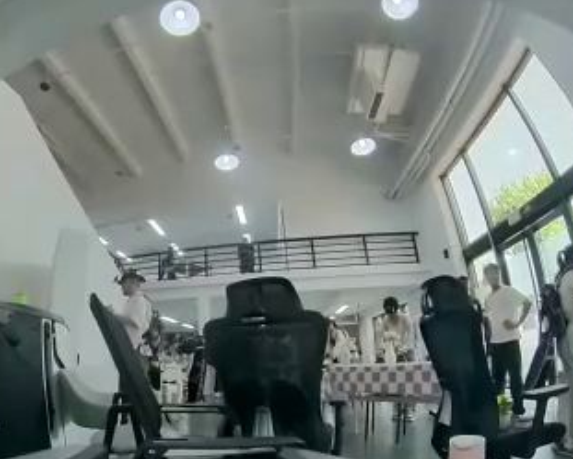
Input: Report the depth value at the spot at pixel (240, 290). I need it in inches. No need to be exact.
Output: Around 41 in.
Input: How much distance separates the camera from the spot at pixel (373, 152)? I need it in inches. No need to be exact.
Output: About 254 in.
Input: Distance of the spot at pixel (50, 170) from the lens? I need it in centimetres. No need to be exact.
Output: The spot at pixel (50, 170) sits about 255 cm away.
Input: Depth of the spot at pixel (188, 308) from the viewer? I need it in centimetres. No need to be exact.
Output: It's about 564 cm away.
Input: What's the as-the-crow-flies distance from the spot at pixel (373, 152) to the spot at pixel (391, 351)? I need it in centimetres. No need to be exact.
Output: About 502 cm apart.
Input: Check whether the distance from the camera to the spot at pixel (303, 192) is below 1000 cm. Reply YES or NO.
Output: YES.
